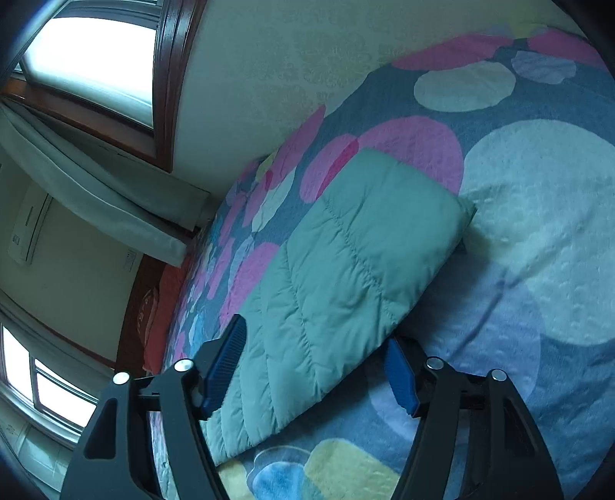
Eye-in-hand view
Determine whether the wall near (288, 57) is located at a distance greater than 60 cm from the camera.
nope
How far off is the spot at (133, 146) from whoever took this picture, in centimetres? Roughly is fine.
60 cm
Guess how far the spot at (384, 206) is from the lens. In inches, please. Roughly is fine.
4 in
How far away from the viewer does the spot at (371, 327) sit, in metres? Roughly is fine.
0.09 m
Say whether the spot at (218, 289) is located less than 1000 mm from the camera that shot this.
yep
